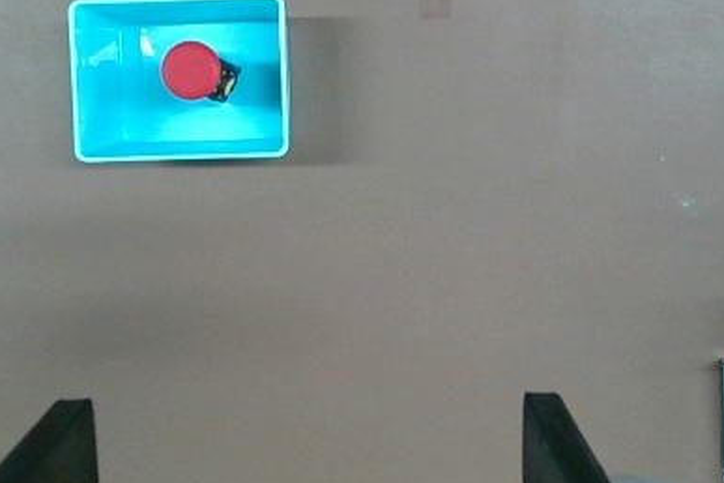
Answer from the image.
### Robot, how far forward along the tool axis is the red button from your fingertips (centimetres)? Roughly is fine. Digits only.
32

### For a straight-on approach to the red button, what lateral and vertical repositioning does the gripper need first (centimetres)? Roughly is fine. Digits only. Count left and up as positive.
10, 8

